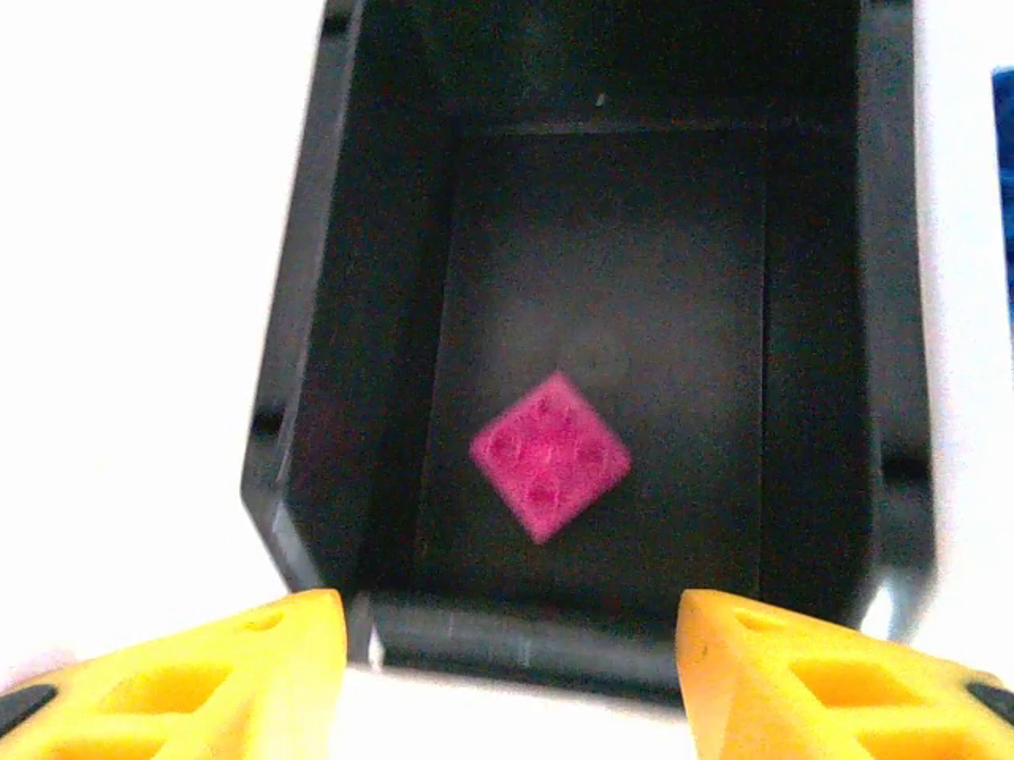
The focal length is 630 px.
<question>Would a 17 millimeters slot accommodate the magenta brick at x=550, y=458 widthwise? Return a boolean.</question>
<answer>False</answer>
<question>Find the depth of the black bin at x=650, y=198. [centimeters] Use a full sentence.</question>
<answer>The camera sees the black bin at x=650, y=198 at a depth of 19.6 centimeters.</answer>
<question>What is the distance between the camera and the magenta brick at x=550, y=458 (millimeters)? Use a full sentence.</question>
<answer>The distance between the lens and the magenta brick at x=550, y=458 is 166 millimeters.</answer>
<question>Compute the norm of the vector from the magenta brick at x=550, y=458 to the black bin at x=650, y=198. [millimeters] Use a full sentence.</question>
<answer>The Euclidean distance from the magenta brick at x=550, y=458 to the black bin at x=650, y=198 measures 90 millimeters.</answer>
